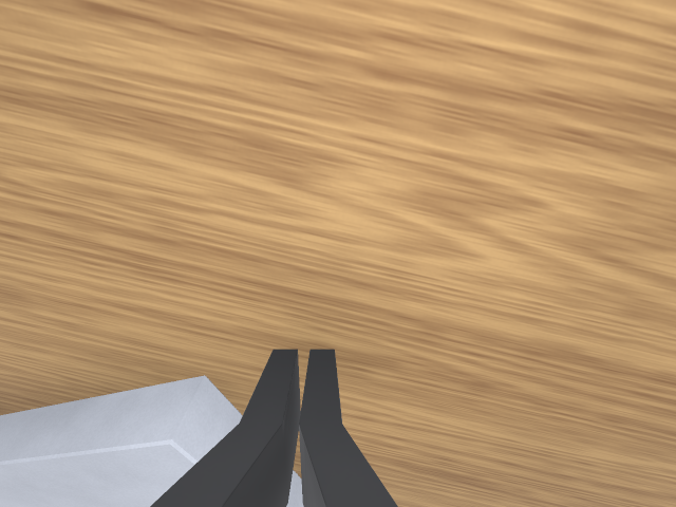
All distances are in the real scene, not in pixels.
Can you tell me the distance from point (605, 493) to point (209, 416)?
0.150 meters

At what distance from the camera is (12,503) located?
142mm

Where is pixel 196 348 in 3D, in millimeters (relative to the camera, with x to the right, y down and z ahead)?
(-45, 30, 107)

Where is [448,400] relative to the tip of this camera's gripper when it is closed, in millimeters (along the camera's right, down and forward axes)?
(44, 11, 13)

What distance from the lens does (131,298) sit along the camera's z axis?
0.097 m

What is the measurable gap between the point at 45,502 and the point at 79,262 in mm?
119

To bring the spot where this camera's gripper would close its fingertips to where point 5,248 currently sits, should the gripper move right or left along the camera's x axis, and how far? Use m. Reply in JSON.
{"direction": "left", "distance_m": 0.082}

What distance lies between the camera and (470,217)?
0.235ft

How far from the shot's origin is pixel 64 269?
0.094 m

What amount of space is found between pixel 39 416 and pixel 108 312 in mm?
75

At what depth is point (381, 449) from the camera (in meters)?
0.129

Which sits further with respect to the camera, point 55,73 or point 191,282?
point 191,282

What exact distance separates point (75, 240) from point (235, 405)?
2.96 inches

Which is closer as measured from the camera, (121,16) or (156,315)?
(121,16)

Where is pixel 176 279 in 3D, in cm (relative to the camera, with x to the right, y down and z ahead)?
(-4.4, 0.7, 9.1)

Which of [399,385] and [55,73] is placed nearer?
[55,73]

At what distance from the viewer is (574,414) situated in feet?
0.342

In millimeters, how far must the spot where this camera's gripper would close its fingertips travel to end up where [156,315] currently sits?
49

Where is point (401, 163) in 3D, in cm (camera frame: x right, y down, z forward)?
(1.3, -1.8, 6.7)

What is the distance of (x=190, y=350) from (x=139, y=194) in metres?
0.054

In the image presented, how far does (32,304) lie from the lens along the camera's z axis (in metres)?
0.104

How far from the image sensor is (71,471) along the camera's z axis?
11.5 cm

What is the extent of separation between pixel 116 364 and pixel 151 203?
7.2cm

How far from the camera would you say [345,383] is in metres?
0.108
